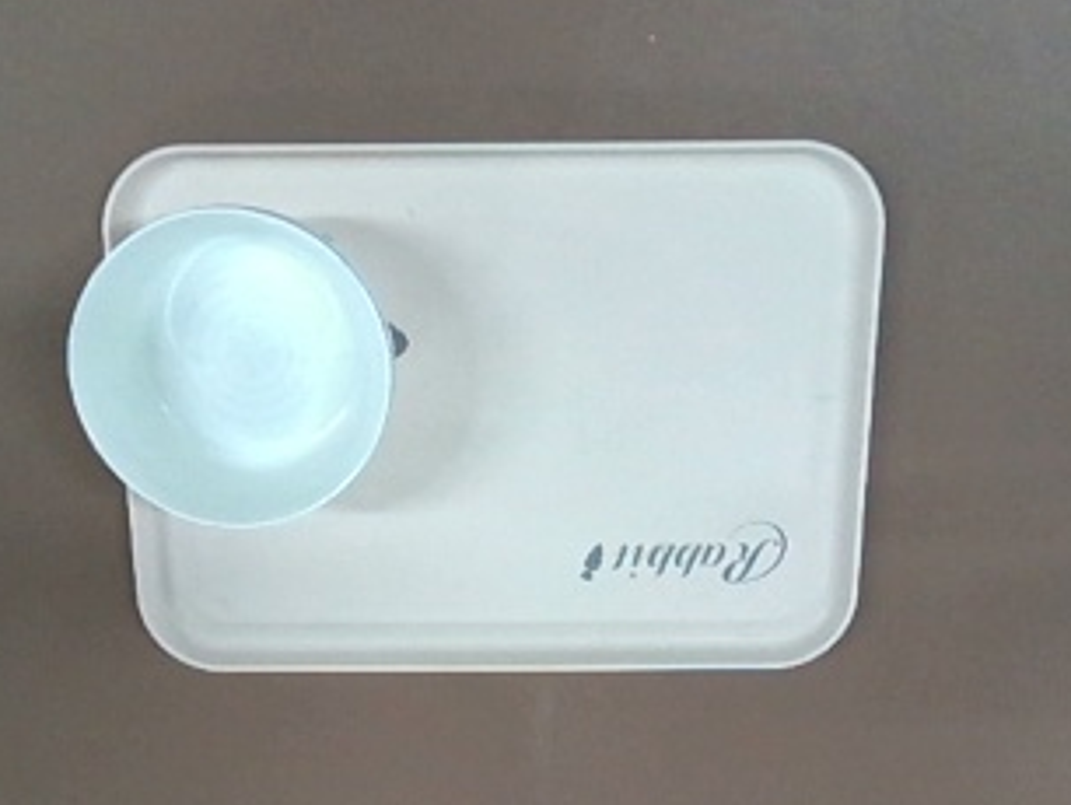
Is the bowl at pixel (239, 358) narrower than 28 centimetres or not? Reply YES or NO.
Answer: YES.
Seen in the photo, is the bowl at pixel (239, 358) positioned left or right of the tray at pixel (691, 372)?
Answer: Left.
